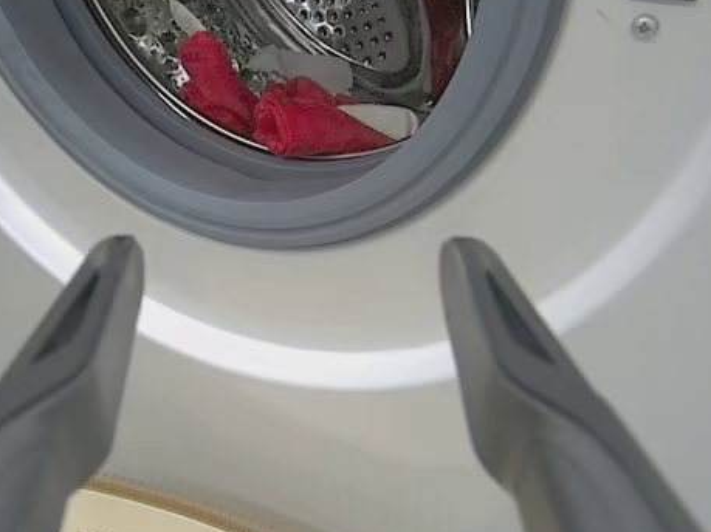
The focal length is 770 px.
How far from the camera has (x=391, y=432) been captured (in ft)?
1.29

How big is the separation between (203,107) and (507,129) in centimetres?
21.8

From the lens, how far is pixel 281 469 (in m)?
0.45

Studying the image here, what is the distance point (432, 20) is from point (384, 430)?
386mm

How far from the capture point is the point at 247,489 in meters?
0.48

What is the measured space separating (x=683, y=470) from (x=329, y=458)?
0.17 metres

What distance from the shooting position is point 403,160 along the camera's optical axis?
31.8 cm

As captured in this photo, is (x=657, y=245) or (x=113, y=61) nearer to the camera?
(x=657, y=245)

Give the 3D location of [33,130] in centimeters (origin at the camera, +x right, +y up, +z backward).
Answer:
(-18.1, 7.6, -40.4)

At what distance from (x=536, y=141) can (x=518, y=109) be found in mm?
15

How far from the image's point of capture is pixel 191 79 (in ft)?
1.42

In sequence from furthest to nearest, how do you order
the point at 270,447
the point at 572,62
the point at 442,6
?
the point at 442,6 → the point at 270,447 → the point at 572,62

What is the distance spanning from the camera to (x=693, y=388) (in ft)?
1.02

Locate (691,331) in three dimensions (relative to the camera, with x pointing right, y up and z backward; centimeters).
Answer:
(12.1, -2.3, -29.7)

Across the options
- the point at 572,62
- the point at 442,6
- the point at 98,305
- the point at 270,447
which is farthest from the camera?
the point at 442,6

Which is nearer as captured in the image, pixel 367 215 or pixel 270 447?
pixel 367 215

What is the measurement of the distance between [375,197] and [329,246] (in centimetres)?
4.4

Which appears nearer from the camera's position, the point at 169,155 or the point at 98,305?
the point at 98,305

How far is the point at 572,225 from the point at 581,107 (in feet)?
0.16

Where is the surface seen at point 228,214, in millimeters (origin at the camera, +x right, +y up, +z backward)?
(-64, 26, -379)

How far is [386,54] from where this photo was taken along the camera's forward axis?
671 mm

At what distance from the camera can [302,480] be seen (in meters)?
0.45

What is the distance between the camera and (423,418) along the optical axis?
0.38 metres
